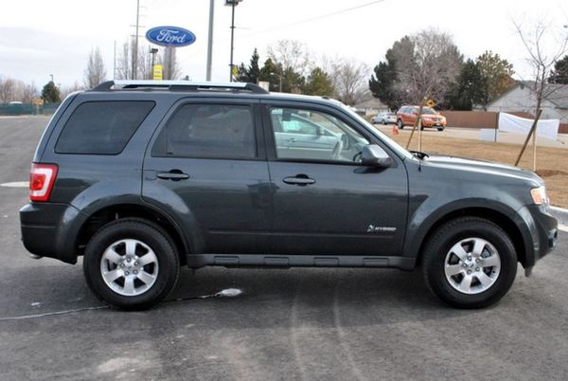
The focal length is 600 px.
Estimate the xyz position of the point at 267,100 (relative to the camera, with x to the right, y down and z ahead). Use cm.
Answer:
(-14, -77, 514)

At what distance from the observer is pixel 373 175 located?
16.3 feet

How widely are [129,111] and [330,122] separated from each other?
1.73m

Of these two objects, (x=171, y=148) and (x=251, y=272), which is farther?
(x=251, y=272)

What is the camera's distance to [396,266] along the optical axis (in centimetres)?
508

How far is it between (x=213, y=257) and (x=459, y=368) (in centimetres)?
216

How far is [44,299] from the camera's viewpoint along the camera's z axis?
5.32 m

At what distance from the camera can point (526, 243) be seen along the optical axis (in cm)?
507

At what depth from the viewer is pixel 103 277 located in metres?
4.95

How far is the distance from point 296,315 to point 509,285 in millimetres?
1835

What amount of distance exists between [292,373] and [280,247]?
4.51ft

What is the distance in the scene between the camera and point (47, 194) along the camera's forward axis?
16.2 ft

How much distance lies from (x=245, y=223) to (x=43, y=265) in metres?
2.74

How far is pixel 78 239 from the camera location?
5.03m

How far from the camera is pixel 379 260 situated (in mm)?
5078

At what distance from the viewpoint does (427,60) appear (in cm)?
6022

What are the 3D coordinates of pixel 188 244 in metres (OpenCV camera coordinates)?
(-0.80, 0.45, 5.01)

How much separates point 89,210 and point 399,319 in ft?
8.85

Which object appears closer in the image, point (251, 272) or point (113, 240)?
point (113, 240)

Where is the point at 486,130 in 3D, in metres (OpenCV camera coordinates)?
(11.76, -3.50, 34.84)
